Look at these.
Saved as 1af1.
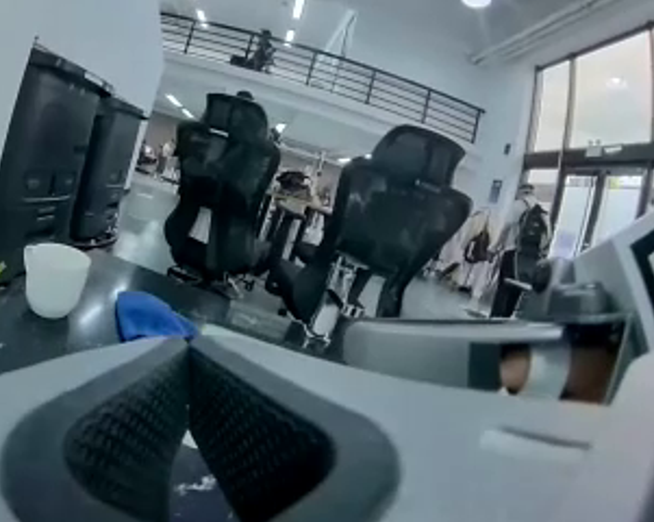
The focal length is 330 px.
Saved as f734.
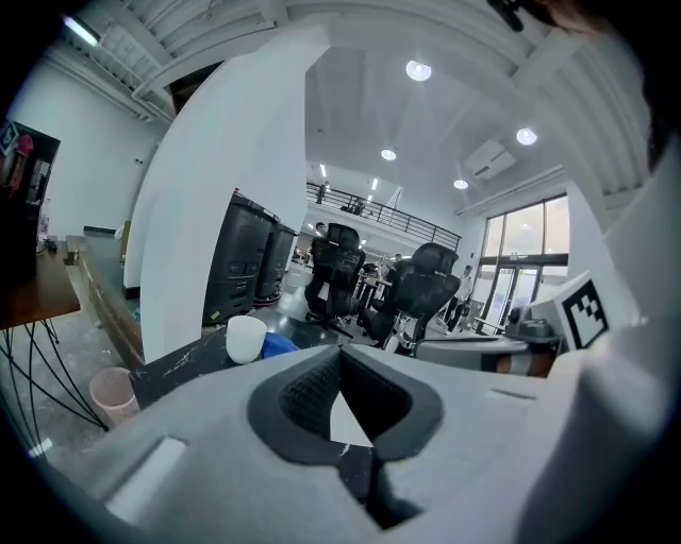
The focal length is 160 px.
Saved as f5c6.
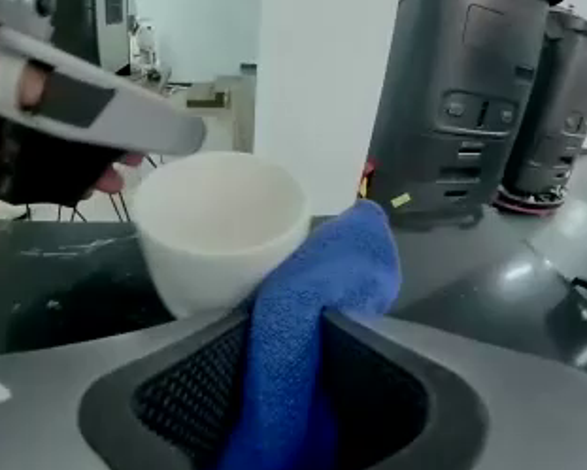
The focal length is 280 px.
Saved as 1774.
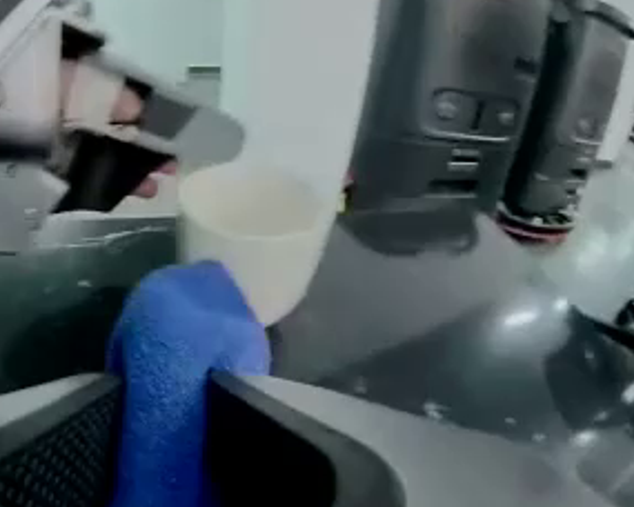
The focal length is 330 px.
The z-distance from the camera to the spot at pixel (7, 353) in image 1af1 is 0.23 m.
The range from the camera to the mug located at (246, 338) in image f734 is 0.27 m.
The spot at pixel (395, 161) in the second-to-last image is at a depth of 0.88 m.
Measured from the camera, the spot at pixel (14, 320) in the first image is 0.27 m away.
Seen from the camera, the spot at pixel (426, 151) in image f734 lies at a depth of 4.51 m.
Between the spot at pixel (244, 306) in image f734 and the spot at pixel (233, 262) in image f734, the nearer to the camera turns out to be the spot at pixel (233, 262) in image f734.
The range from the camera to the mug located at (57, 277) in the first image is 0.30 m.
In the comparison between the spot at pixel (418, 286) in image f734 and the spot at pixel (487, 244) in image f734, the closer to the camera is the spot at pixel (418, 286) in image f734.
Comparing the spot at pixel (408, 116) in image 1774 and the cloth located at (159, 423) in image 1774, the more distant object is the spot at pixel (408, 116) in image 1774.
